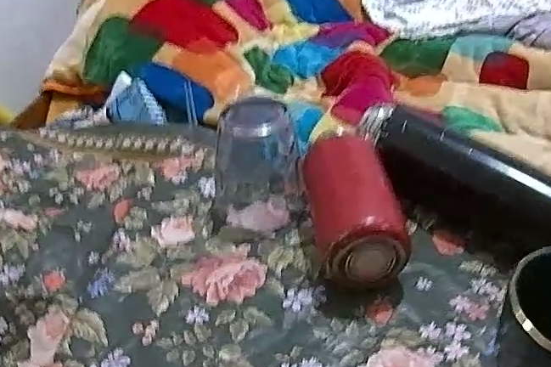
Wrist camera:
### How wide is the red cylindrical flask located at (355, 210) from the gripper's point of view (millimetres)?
~57 millimetres

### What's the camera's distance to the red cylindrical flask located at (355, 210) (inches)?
~12.9 inches

